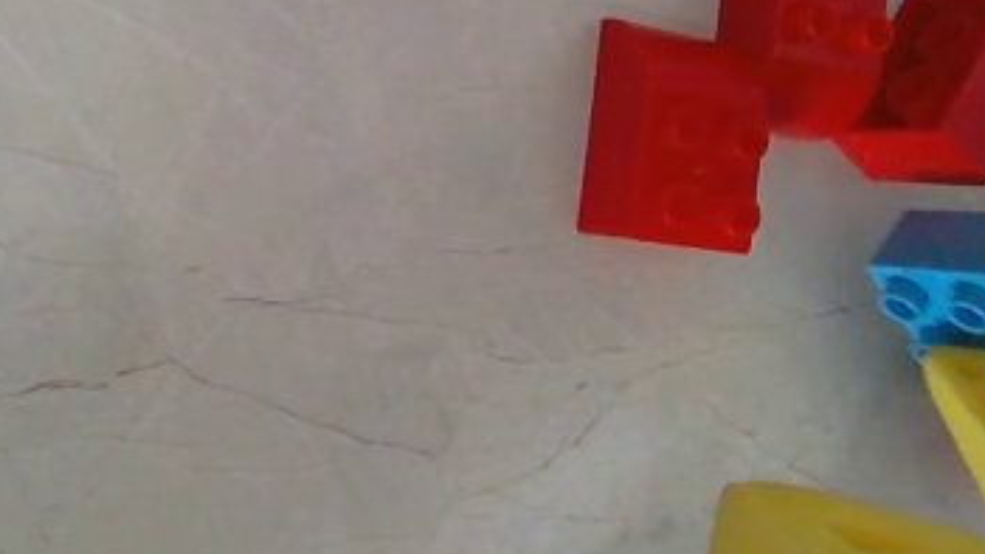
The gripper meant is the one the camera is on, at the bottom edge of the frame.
**Question:** Would a 0.06 m advance of the TCP along its approach vector fall short of the red studded plastic brick @ (679, 136)? True or false?
**Answer:** True

**Question:** teleop check: sideways distance from claw to the red studded plastic brick @ (679, 136)?
**Answer:** Looks like 0.072 m right.

**Question:** Are the gripper fingertips closer than 0.37 m to the curved glossy red plastic brick @ (975, 52)? True or false?
**Answer:** True

